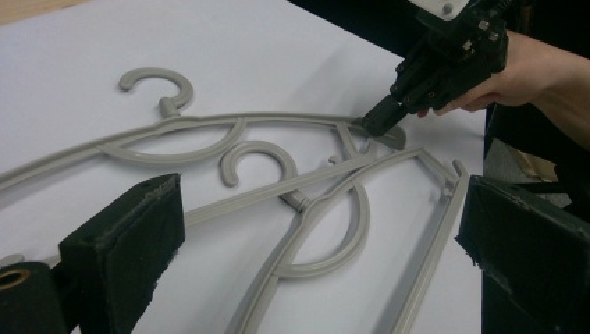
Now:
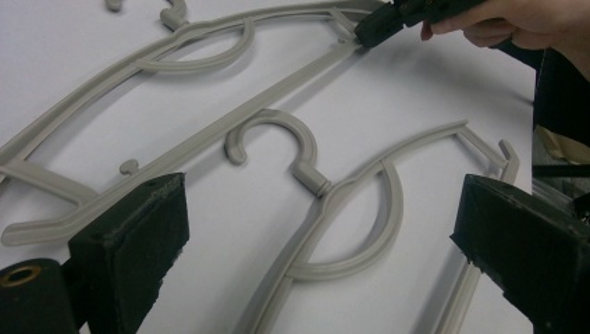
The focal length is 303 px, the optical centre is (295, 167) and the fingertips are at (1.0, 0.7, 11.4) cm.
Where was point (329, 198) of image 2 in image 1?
[307, 211]
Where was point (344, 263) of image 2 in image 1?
[322, 263]
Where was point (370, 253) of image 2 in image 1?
[344, 254]
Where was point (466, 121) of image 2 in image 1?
[424, 145]
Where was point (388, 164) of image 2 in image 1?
[357, 183]
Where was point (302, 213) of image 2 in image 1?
[285, 225]
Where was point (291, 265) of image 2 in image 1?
[276, 266]
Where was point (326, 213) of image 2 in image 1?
[305, 224]
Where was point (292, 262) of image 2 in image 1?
[278, 264]
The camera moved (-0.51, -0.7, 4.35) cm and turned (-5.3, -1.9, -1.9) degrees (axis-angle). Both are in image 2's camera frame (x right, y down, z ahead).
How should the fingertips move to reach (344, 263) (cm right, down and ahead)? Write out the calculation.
In image 1: (322, 263)
Lens distortion: small
With the camera's turn undone = (322, 263) rotated by (5.3, 1.9, 1.9) degrees = (329, 234)
Disparity in y = 234 - 263 = -29 px
Pixels from centre = 234 - 167 = 67 px
Depth = (focal length × move down - pixels from centre × move ahead) / disparity = (303 × (-0.7) - 67 × 4.35) / (-29) = (-212.1 - 291.45) / (-29) = -503.55 / (-29) = 17.4 cm
Right of the camera = (x - centre x) × depth / focal length = (344 - 295) × 17.4 / 303 = 2.8 cm
Down from the camera = (y - centre y) × depth / focal length = (263 - 167) × 17.4 / 303 = 5.5 cm
From the fingertips = (right, down, depth) - fingertips = (2.8, 5.5, 17.4) - (1.0, 0.7, 11.4) = (1.8, 4.8, 6.0) cm
Between the fingers? no
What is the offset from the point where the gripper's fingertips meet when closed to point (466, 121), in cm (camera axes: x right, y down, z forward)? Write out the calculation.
In image 1: (424, 145)
Lens distortion: small
With the camera's turn undone = (424, 145) rotated by (5.3, 1.9, 1.9) degrees = (439, 121)
Disparity in x = 439 - 466 = -27 px
Pixels from centre = 439 - 295 = 144 px
Depth = (focal length × move right - pixels from centre × move ahead) / disparity = (303 × (-0.51) - 144 × 4.35) / (-27) = (-154.53 - 626.4) / (-27) = -780.93 / (-27) = 28.9 cm
Right of the camera ≈ 16.5 cm
Down from the camera ≈ -4.4 cm
From the fingertips = (right, down, depth) - fingertips = (16.5, -4.4, 28.9) - (1.0, 0.7, 11.4) = (15.5, -5.1, 17.5) cm
Between the fingers? no
